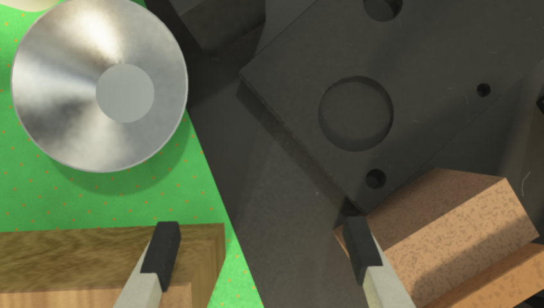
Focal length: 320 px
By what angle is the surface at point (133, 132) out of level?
45°
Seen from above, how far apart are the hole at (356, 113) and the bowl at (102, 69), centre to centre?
13.7 cm
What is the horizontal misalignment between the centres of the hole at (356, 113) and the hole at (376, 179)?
3.8 cm
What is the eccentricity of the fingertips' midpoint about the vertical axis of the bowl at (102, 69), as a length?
10.7 cm
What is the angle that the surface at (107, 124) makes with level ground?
44°
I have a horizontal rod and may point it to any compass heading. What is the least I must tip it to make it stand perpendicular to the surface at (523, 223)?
90°
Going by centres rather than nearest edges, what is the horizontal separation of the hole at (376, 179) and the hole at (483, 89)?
7.7 cm
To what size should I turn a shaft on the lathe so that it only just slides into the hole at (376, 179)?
1.2 cm
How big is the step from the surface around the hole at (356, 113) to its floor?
0.5 cm
